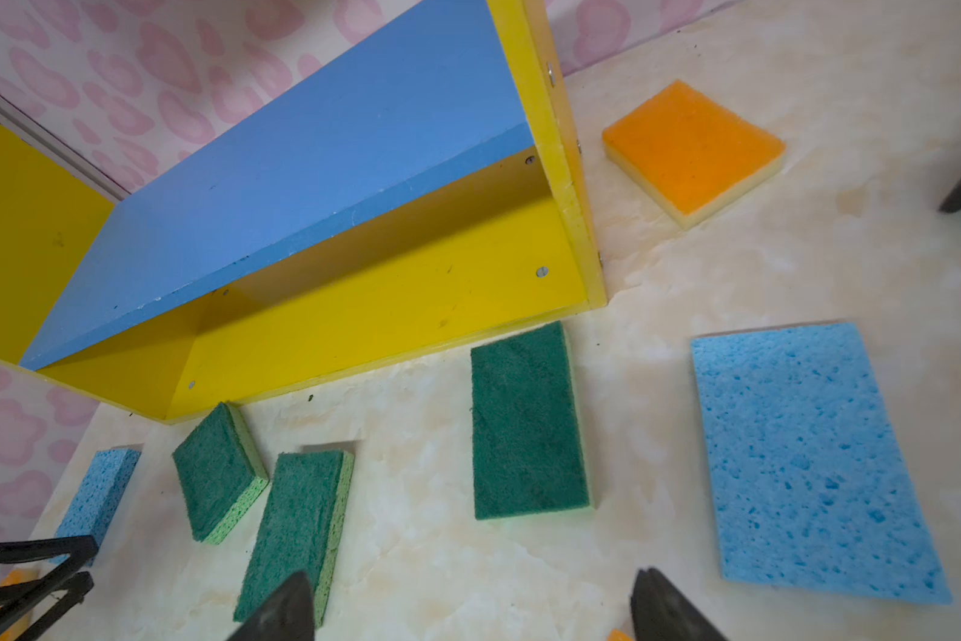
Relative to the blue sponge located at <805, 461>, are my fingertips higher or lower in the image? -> In the image, the fingertips appear lower than the blue sponge located at <805, 461>.
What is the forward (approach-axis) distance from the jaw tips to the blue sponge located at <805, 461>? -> That'd be 8.8cm.
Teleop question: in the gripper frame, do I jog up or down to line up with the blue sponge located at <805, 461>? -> Go down.
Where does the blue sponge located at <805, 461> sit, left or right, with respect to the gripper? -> Right, judging by the image.
